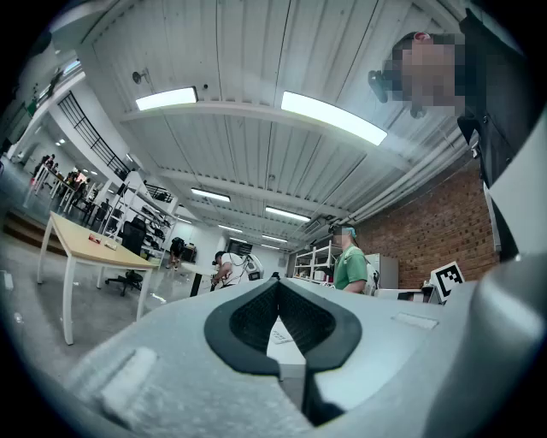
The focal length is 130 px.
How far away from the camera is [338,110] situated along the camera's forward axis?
953mm

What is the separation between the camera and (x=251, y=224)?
492.0cm

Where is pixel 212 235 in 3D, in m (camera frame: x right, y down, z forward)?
(-2.489, 0.848, 4.749)

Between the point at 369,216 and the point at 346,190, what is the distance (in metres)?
0.896

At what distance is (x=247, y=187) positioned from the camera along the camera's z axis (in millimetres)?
3004

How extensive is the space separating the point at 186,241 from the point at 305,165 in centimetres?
512.3

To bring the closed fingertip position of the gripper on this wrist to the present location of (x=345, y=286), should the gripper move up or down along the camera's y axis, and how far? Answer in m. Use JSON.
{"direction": "down", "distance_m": 0.541}

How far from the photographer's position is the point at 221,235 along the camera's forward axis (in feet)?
15.796

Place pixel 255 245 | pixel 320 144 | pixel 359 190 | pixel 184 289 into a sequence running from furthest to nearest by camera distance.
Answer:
pixel 255 245 → pixel 184 289 → pixel 359 190 → pixel 320 144

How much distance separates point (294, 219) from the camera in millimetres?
4118

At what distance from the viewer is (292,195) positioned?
305.1 cm

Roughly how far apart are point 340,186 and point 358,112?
1.466 m

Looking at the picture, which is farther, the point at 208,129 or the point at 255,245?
the point at 255,245

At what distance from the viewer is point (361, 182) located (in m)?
2.145

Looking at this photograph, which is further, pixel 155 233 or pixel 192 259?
pixel 192 259

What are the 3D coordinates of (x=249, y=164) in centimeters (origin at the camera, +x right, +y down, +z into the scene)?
(-51.1, -96.7, 238.5)

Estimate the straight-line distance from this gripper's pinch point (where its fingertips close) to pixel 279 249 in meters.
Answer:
5.066

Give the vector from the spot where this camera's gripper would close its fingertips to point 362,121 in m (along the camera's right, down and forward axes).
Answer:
(0.854, -0.974, 0.847)

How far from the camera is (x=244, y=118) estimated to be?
1.540 meters

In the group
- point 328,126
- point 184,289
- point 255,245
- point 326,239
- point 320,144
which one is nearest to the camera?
point 328,126

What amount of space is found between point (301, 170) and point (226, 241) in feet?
13.483

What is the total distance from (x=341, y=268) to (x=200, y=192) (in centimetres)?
340.0

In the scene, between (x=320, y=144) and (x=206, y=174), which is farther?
(x=206, y=174)

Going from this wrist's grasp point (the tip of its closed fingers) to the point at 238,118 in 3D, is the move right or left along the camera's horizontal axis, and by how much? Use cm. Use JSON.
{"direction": "left", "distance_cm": 52.6}

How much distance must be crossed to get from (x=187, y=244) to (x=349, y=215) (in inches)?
222.47

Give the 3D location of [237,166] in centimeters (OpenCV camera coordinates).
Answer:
(-78.2, -98.2, 248.7)

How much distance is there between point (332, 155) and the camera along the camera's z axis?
5.980 ft
